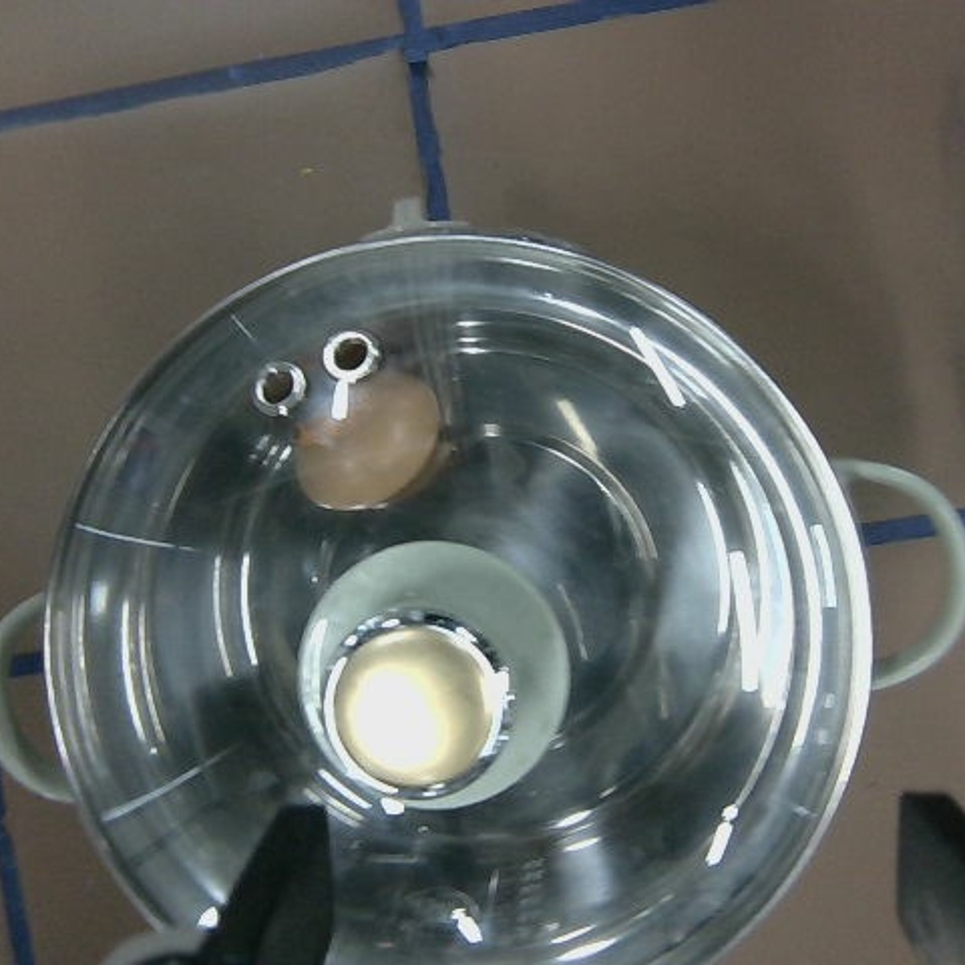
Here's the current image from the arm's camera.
What is the tan egg at 356,461's position relative to the fingertips, in the tool frame in m?
Answer: 0.077 to the left, 0.050 up and 0.176 forward
